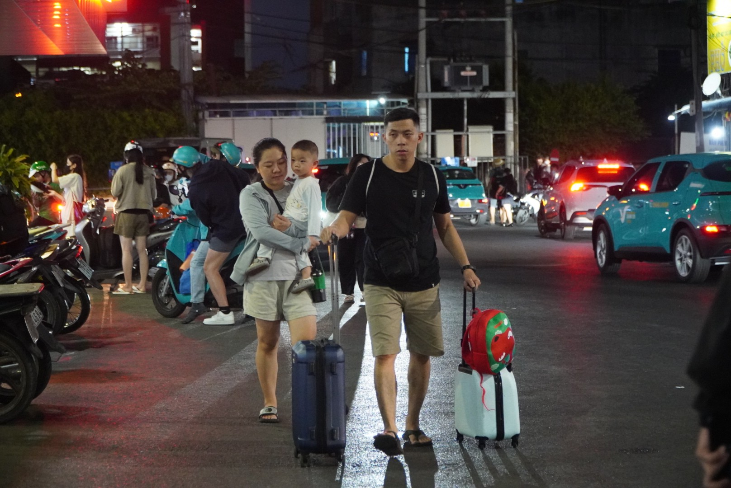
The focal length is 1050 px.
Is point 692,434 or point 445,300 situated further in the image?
point 445,300

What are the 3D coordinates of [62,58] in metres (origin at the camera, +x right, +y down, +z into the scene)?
(-15.23, -9.34, 52.84)

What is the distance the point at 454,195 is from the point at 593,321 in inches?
690

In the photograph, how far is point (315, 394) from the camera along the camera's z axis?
5.60 meters

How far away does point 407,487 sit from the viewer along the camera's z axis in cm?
525

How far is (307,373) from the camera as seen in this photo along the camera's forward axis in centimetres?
558

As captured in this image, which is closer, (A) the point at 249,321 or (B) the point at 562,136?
(A) the point at 249,321

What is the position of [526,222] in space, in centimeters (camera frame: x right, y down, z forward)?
(473, -64, 3084)

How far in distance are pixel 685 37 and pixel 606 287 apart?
49.3m

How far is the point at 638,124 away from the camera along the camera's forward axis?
168 ft

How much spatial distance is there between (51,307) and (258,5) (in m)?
50.3

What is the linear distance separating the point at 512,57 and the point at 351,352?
1158 inches

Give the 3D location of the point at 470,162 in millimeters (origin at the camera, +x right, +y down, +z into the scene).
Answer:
(3656, -2851, 36688)

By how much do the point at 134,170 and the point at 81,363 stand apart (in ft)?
15.1

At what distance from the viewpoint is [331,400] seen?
18.4 feet

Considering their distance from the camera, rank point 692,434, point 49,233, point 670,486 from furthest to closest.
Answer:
point 49,233 → point 692,434 → point 670,486

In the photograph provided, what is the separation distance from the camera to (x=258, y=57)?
57.8 meters

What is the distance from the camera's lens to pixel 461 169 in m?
30.1

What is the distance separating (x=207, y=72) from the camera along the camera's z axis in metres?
46.9

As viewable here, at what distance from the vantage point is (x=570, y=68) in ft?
193

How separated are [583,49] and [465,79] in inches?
913

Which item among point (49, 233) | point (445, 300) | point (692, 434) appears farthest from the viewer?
point (445, 300)

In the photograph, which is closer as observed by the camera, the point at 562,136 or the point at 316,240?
the point at 316,240
